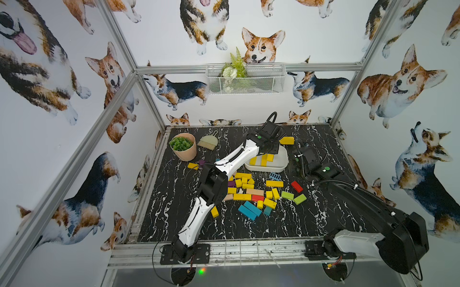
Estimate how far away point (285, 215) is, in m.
0.854
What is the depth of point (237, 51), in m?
0.799
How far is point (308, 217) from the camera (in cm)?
85.2
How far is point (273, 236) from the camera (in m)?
0.798
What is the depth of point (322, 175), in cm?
56.2
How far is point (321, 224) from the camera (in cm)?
82.8
